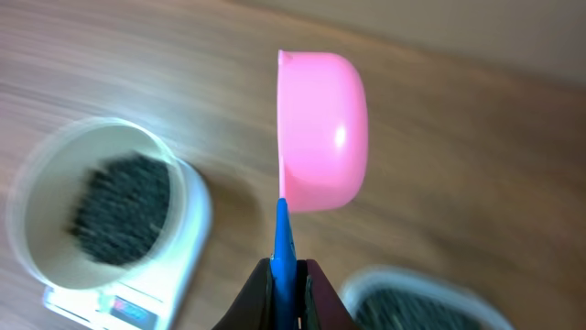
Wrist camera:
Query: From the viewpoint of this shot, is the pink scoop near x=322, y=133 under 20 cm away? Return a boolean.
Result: True
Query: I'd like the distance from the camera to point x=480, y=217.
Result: 35.1 cm
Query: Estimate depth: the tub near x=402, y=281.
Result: 27.6 cm
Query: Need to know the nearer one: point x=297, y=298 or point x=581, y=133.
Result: Point x=297, y=298
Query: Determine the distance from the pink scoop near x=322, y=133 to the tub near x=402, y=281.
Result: 23.0 cm
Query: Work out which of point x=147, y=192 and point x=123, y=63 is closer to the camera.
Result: Point x=147, y=192
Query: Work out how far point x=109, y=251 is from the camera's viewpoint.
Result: 32.2 cm
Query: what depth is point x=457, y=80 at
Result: 39.3 cm
